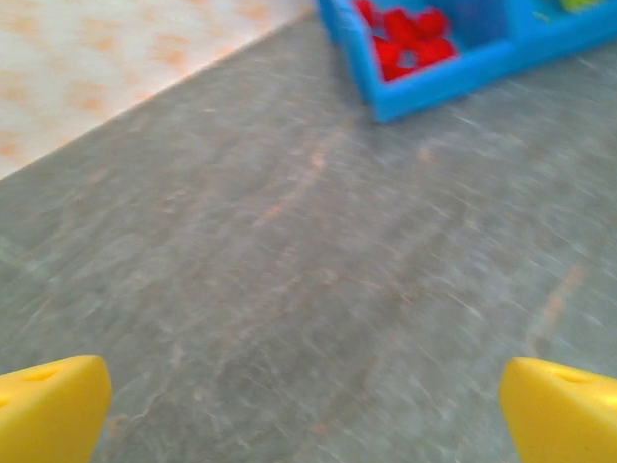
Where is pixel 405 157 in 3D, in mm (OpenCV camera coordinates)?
(99, -75, 406)

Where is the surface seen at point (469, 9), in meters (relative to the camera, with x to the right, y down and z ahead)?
(0.173, -0.239, 0.424)

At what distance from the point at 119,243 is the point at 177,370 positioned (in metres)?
0.18

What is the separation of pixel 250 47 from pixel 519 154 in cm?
40.8

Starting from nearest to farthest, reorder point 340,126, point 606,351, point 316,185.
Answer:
point 606,351 < point 316,185 < point 340,126

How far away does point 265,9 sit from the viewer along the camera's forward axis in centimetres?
58.9

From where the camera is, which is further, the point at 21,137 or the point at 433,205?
the point at 21,137

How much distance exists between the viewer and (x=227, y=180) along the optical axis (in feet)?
1.48

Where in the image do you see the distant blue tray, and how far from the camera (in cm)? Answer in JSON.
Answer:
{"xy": [444, 78], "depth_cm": 37.6}

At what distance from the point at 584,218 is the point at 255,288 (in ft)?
0.94

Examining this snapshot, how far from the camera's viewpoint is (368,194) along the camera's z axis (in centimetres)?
39.3

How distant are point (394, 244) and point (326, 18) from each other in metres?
0.31

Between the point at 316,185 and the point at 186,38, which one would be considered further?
the point at 186,38

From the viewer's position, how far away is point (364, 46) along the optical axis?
35.5cm

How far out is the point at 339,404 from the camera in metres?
0.30

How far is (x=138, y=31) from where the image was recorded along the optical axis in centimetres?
53.7

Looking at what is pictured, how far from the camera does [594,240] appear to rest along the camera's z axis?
1.036 feet

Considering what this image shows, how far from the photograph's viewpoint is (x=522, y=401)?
0.287 ft
